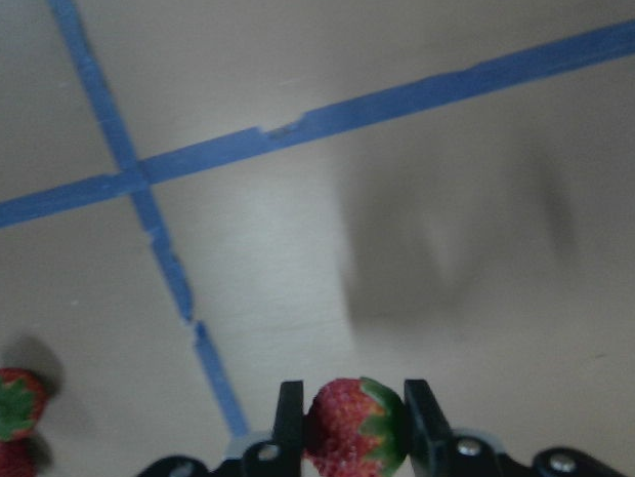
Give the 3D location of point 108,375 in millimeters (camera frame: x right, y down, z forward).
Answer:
(-95, 62, 215)

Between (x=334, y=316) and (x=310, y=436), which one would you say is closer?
(x=310, y=436)

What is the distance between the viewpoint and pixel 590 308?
17.0cm

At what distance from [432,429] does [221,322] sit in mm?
101

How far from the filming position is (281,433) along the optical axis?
12.3 centimetres

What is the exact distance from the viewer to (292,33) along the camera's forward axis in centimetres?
15.7

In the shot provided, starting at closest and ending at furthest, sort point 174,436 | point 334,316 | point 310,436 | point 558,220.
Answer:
1. point 310,436
2. point 558,220
3. point 334,316
4. point 174,436

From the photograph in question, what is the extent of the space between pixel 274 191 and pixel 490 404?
0.390 ft

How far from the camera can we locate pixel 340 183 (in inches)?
6.70

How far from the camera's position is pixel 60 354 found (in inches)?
8.47

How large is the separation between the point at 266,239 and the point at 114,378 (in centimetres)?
10.1

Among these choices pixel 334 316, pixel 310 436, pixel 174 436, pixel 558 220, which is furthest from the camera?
pixel 174 436

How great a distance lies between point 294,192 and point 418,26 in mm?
69

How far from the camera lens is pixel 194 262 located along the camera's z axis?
190mm

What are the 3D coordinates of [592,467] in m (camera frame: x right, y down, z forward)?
(0.060, 0.050, 0.102)

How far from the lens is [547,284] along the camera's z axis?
0.556 feet

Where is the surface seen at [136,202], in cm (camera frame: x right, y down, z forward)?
(-7.1, -1.4, 18.6)

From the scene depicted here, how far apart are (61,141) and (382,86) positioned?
0.404ft

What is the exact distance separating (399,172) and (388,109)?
2.2 cm

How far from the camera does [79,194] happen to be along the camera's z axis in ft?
0.618

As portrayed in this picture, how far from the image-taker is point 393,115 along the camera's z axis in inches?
6.31

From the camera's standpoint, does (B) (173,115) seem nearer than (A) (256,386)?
Yes
